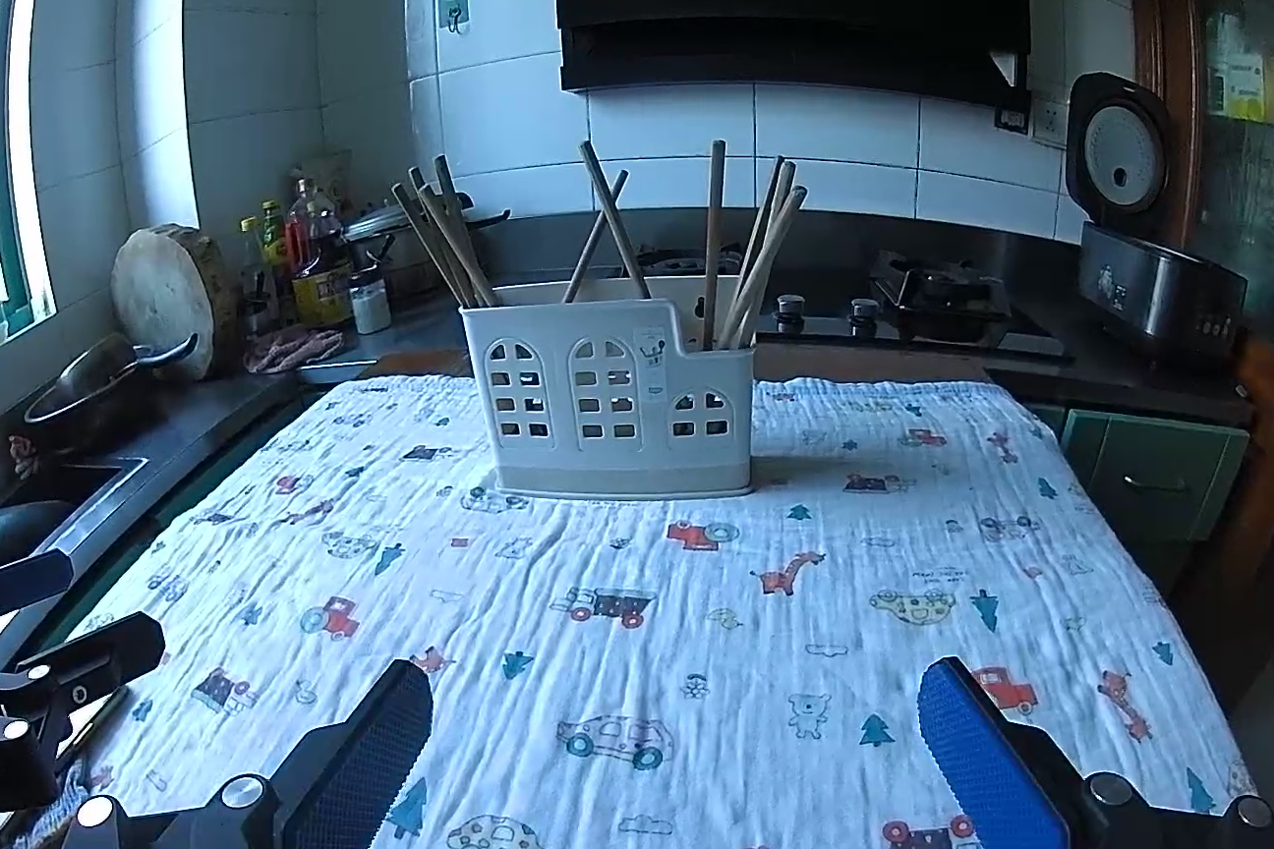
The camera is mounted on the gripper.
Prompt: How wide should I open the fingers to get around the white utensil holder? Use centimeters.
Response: 18.6

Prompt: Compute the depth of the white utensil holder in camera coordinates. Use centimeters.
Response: 39.6

